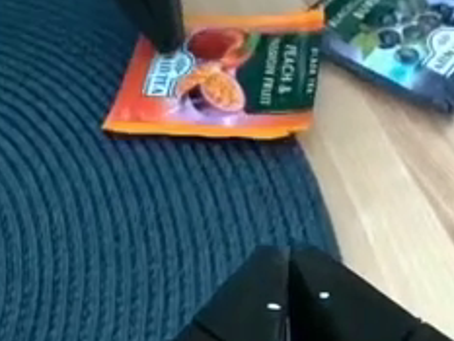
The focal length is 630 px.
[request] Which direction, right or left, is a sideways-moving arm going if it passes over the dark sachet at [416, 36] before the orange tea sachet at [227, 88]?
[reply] left
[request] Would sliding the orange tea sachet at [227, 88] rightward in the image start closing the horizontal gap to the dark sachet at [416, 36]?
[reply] yes
